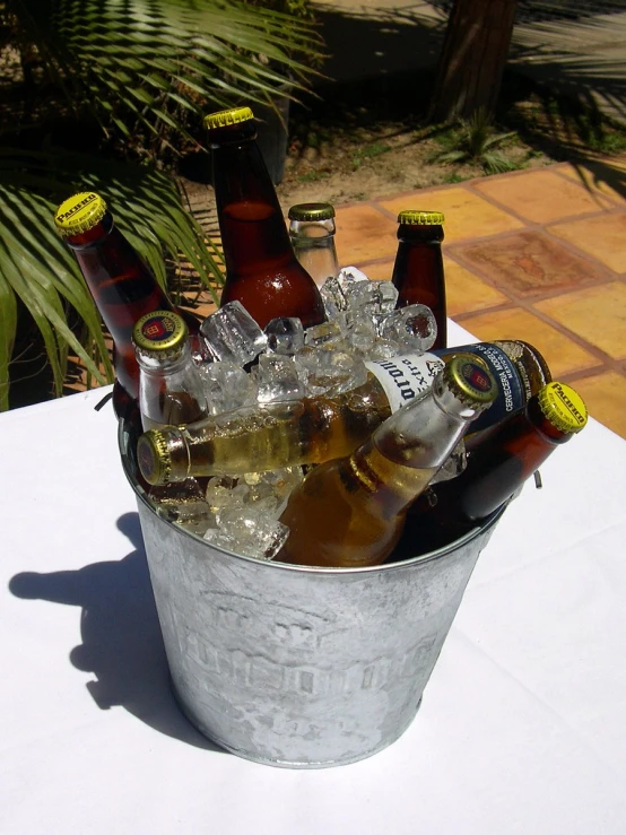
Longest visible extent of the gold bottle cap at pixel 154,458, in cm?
2.8 cm
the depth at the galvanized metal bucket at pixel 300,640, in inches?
26.4 in
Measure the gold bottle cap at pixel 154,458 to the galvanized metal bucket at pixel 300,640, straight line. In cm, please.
13.2 cm
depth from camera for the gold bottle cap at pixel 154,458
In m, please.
0.631 m
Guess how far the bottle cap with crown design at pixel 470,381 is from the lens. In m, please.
0.620 m
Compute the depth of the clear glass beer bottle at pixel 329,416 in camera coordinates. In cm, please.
71.2 cm
